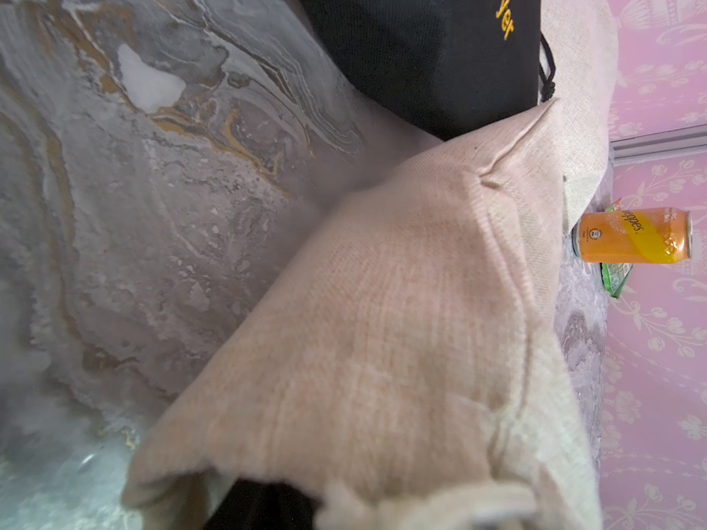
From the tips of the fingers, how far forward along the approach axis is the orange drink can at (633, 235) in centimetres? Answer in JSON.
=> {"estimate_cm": 29}
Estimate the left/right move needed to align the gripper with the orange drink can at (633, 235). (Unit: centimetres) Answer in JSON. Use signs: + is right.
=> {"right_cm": 33}
